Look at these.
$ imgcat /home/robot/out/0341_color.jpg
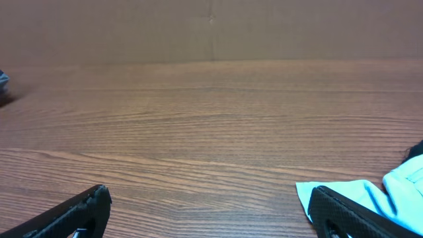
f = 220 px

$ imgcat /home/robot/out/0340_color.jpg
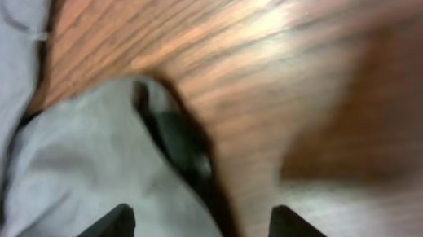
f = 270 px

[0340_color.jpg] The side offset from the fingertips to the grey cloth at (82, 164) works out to 6.7 cm left.
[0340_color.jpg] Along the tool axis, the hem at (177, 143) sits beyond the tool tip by 3.4 cm.
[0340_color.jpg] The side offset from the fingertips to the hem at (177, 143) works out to 1.1 cm left.
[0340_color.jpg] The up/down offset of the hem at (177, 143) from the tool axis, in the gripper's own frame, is 1.2 cm up.
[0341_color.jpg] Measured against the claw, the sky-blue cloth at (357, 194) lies right.
